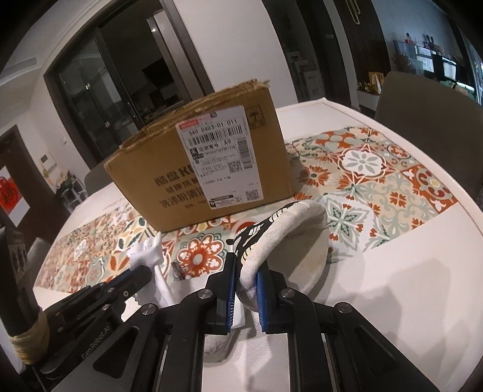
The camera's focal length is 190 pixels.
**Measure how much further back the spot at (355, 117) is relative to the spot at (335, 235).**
20.0 centimetres.

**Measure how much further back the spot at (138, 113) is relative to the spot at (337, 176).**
114.1 centimetres.

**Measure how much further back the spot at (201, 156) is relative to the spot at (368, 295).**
8.4 centimetres.

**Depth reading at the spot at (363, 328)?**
4.6 centimetres.

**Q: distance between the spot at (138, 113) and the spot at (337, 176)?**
172.7 centimetres.

